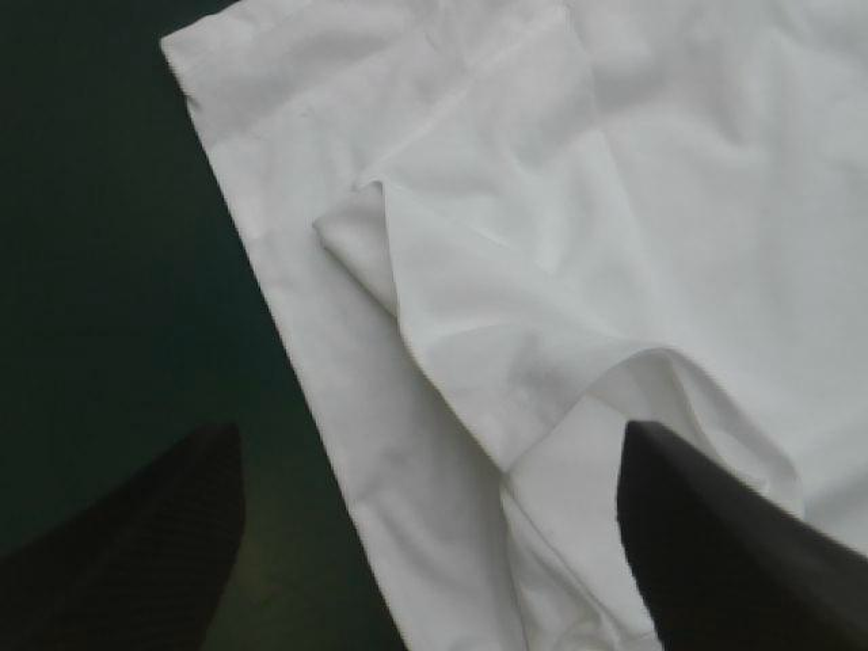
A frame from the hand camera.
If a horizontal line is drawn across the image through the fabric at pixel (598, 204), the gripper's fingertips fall below it.
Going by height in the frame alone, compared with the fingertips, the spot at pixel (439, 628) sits lower.
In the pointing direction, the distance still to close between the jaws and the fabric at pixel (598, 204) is 7 inches.
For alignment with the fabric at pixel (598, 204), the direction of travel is right.
